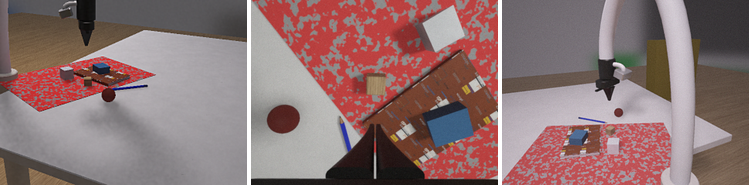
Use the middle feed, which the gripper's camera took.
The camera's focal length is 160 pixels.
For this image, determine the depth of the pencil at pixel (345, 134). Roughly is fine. approx. 26 cm
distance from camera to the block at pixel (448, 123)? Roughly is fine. approx. 21 cm
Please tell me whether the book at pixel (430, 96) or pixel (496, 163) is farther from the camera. pixel (496, 163)
